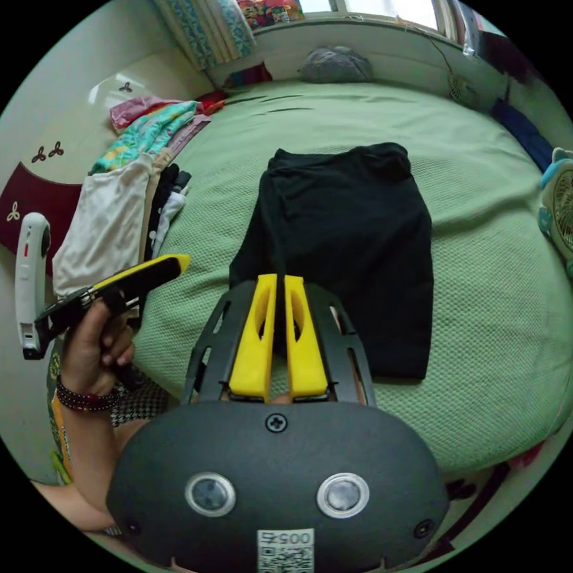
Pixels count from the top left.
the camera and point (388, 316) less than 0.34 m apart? yep
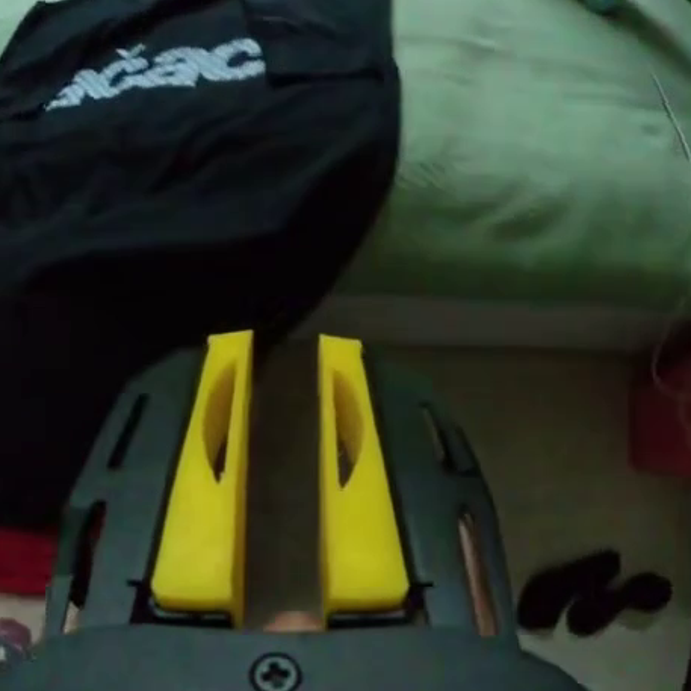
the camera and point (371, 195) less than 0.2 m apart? nope
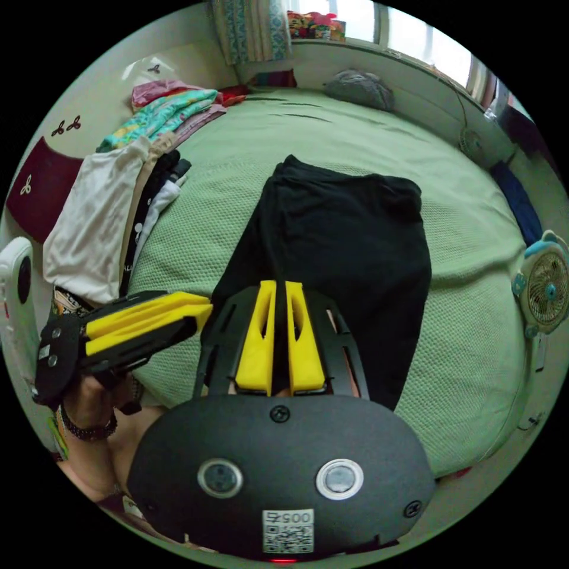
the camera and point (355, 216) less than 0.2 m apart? nope
